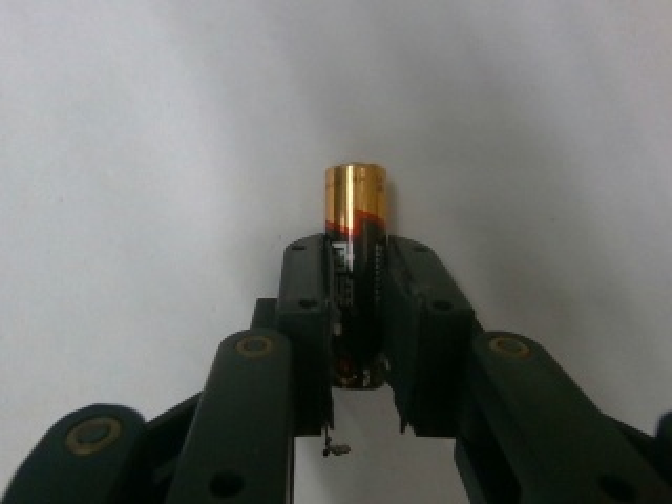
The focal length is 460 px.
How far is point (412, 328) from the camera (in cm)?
7.2
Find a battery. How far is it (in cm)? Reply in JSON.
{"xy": [355, 179], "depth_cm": 8.6}
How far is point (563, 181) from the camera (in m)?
0.115
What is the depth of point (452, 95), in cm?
11.5
